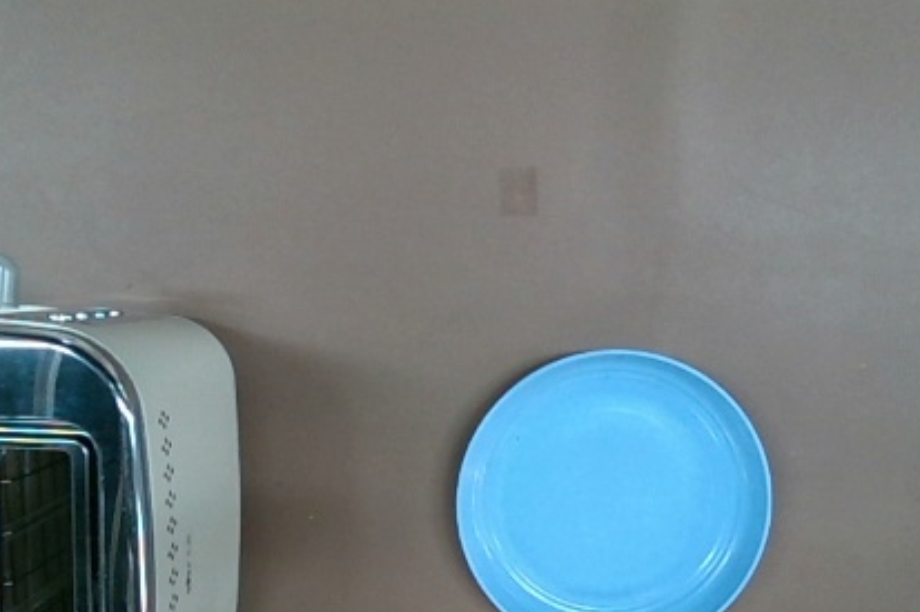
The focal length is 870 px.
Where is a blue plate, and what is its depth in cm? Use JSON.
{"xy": [613, 486], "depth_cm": 56.1}
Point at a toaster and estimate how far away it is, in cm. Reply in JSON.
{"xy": [83, 423], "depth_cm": 38.0}
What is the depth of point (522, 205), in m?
0.55
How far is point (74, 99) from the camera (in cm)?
54.3
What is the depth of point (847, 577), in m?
0.57
